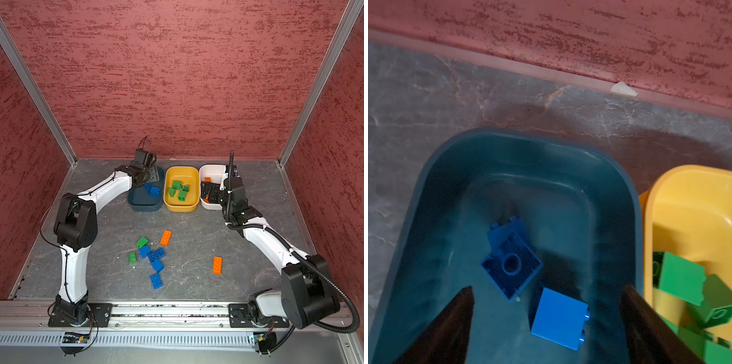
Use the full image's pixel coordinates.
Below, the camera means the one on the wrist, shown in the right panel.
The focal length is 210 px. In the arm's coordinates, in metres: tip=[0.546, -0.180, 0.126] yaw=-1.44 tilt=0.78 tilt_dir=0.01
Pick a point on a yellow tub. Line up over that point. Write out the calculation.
Yellow tub: at (730, 202)
Going straight down, the gripper lands at: (533, 278)
Offset right in the picture: about 0.202 m
Offset up in the picture: about 0.062 m
Picture right, in the arm's axes = (cos(yaw), sin(yaw)) = (cos(-1.44), sin(-1.44)) = (0.130, -0.991)
Picture up, in the arm's axes = (-sin(yaw), cos(yaw)) = (0.991, 0.130)
Move = offset right * picture right + offset up * picture up = 0.202 * (0.130, -0.991) + 0.062 * (0.991, 0.130) = (0.088, -0.192) m
New position = tip + move = (0.546, -0.180) + (0.088, -0.192) = (0.634, -0.372) m
Length of the move = sqrt(0.088^2 + (-0.192)^2) = 0.211 m
Lined up before moving (within 0.02 m)? 0.211 >= 0.02, so no
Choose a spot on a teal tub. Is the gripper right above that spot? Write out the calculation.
Teal tub: at (434, 194)
Going straight down, the gripper lands at: (533, 278)
Offset right in the picture: about -0.077 m
Offset up in the picture: about 0.058 m
Picture right, in the arm's axes = (cos(yaw), sin(yaw)) = (cos(-1.44), sin(-1.44)) = (0.130, -0.991)
Picture up, in the arm's axes = (-sin(yaw), cos(yaw)) = (0.991, 0.130)
Move = offset right * picture right + offset up * picture up = -0.077 * (0.130, -0.991) + 0.058 * (0.991, 0.130) = (0.047, 0.084) m
New position = tip + move = (0.546, -0.180) + (0.047, 0.084) = (0.593, -0.096) m
Length of the move = sqrt(0.047^2 + 0.084^2) = 0.096 m
Lined up (within 0.02 m)? 0.096 >= 0.02, so no
